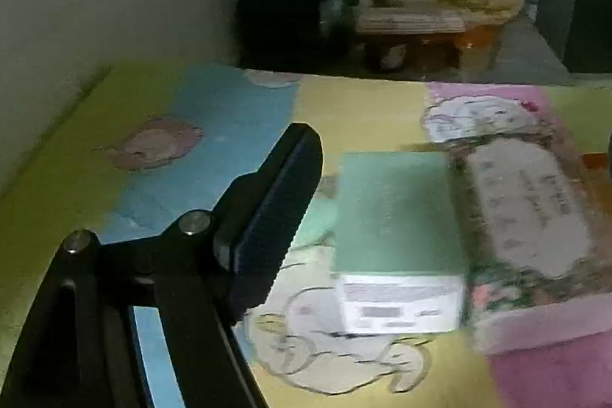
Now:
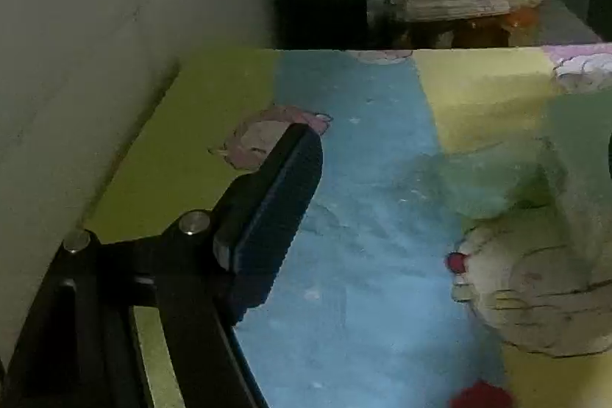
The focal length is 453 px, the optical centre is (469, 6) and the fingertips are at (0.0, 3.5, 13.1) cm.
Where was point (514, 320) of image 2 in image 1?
[271, 342]
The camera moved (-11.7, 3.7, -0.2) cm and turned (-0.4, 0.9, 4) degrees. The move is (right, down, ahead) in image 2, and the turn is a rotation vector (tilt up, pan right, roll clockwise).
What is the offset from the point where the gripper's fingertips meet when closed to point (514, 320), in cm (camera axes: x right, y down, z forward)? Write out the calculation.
In image 1: (271, 342)
Lens distortion: too large to triangulate
Depth by eye ≈ 17.7 cm
Right of the camera ≈ 2.2 cm
Down from the camera ≈ 14.9 cm
Offset = (right, down, depth) - fingertips = (2.2, 14.9, 17.7) - (0.0, 3.5, 13.1) = (2.2, 11.4, 4.6) cm
Between the fingers? no
